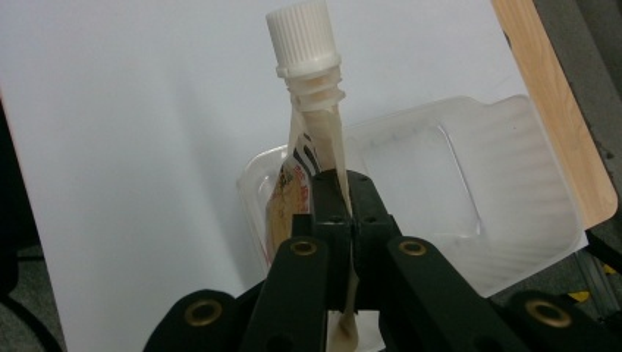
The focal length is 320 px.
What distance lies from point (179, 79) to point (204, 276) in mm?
170

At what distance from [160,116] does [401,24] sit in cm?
26.0

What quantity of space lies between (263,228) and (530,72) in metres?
0.376

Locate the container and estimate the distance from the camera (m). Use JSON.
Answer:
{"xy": [476, 182], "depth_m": 0.316}

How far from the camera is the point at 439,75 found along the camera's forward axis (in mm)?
338

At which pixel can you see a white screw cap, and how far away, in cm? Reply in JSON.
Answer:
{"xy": [305, 37], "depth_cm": 8.6}

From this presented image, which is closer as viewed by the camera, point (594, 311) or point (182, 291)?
point (182, 291)

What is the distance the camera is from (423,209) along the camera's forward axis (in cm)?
31.1

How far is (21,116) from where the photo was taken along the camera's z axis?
0.250m

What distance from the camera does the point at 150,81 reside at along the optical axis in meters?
0.275

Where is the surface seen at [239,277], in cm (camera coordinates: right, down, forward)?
(-5.8, 8.4, 26.3)

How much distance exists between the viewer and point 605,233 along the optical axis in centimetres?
114.3

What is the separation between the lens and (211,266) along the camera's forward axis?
0.260 meters

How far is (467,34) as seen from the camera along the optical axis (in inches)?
13.96

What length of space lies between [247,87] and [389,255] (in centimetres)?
25.3

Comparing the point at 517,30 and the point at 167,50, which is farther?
the point at 517,30

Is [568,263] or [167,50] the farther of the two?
[568,263]

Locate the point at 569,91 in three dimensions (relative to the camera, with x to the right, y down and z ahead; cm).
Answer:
(32.8, -10.6, 40.0)

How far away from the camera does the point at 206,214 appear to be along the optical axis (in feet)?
0.872
